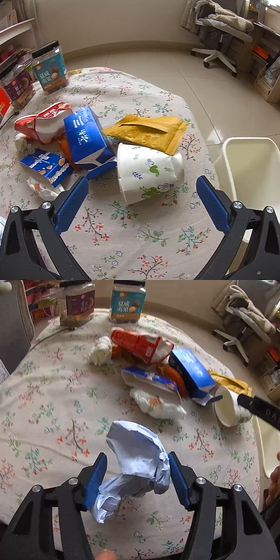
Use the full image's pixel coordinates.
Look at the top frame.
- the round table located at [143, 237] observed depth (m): 0.147
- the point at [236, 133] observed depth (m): 0.573
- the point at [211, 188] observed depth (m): 0.084
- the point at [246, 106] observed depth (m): 0.707
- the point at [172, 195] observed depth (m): 0.180
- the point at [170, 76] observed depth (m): 0.865
